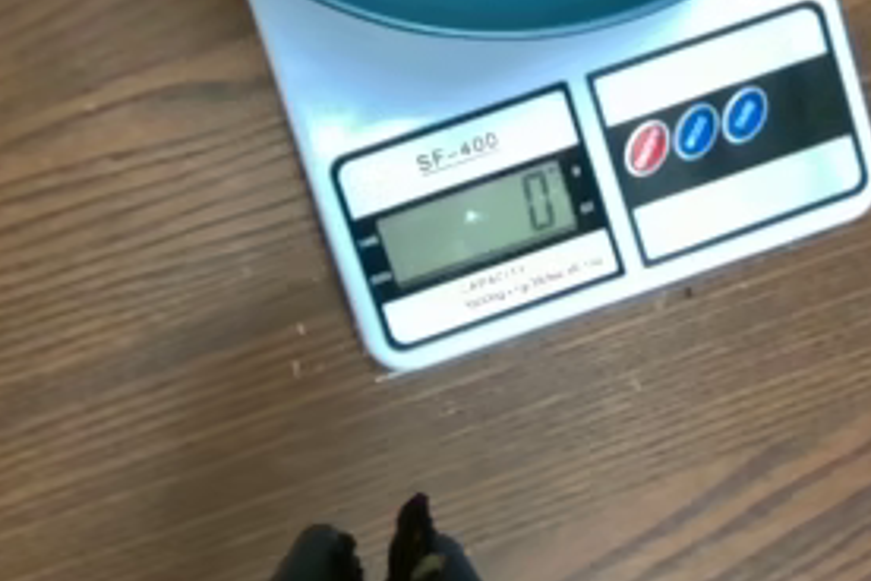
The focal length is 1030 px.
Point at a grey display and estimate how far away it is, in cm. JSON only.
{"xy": [509, 213], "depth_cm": 27.7}
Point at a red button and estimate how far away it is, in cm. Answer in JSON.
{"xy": [651, 137], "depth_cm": 27.8}
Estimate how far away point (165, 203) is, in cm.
29.2
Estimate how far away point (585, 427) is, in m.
0.29
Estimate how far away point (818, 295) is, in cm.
29.8
